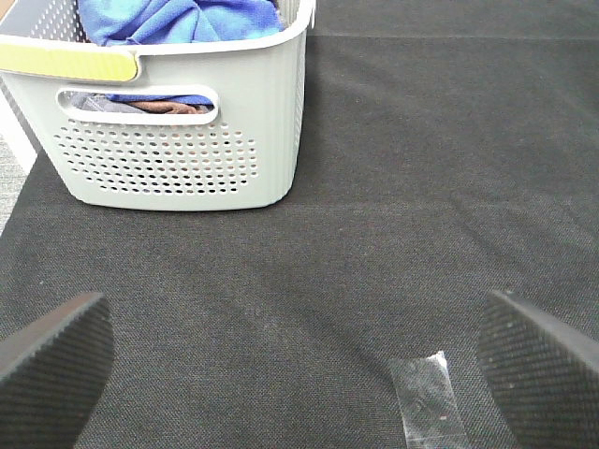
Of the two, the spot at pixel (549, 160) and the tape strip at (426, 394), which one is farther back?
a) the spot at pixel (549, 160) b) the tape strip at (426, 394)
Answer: a
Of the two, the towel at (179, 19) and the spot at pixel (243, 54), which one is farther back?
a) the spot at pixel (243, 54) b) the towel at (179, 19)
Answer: b
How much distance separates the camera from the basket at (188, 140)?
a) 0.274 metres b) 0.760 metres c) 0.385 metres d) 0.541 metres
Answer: c
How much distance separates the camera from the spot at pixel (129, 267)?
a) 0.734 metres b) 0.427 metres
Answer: b
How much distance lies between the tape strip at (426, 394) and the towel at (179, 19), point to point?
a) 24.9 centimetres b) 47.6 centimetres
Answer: b
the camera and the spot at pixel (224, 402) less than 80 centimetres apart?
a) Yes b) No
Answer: a
